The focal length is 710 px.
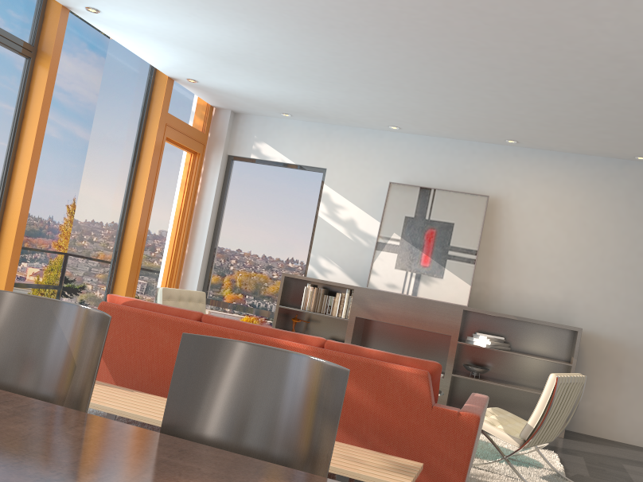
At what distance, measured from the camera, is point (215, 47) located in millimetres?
6712

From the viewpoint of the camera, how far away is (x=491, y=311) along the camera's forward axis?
813cm

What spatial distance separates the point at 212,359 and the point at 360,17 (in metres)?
3.94

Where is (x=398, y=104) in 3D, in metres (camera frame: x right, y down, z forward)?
(0.82, -1.45, 7.53)

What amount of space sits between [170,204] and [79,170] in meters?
1.80

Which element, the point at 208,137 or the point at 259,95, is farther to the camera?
the point at 208,137

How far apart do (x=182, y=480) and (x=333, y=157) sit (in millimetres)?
7748

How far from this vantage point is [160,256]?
8871 millimetres

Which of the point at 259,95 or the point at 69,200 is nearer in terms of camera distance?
the point at 69,200

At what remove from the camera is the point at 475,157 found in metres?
8.55

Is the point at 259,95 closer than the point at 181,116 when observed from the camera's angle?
Yes

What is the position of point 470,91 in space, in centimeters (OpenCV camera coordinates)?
(139, -139, 661)

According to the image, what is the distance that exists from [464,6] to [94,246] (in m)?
4.77

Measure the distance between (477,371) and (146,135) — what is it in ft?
15.1

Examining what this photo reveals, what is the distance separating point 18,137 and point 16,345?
184 inches

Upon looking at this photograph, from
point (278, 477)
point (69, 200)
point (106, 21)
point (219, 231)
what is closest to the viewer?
point (278, 477)

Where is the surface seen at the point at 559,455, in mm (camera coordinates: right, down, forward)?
(2145, 1938, 6346)

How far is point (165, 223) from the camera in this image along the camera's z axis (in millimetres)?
8871

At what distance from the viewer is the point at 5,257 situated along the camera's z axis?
6197mm

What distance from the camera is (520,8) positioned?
462 centimetres

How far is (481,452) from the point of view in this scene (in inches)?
218

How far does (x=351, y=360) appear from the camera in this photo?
378 cm

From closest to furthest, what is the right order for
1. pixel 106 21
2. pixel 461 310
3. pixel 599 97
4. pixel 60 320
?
pixel 60 320 < pixel 599 97 < pixel 106 21 < pixel 461 310
